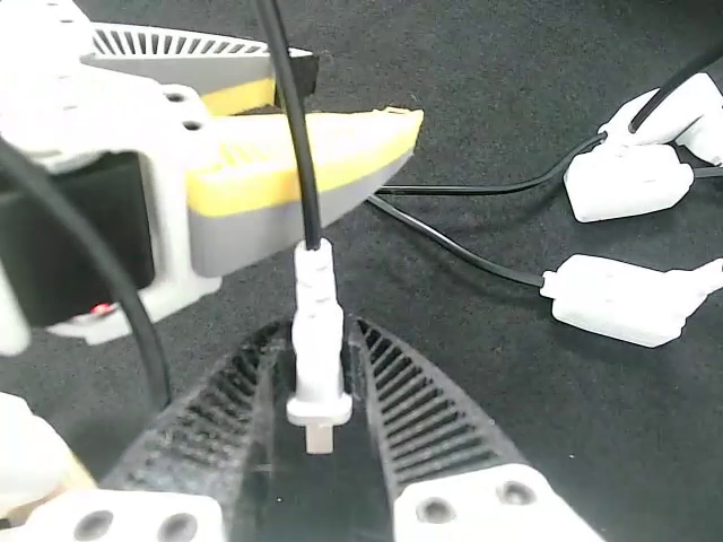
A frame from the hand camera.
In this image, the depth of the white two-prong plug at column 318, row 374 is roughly 119 millimeters.
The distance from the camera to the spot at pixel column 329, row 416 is 120 millimeters.
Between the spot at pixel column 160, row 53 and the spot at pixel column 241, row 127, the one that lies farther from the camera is the spot at pixel column 160, row 53.
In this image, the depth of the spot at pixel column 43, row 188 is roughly 77 millimeters.
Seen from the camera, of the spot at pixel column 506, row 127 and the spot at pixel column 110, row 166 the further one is the spot at pixel column 506, row 127.
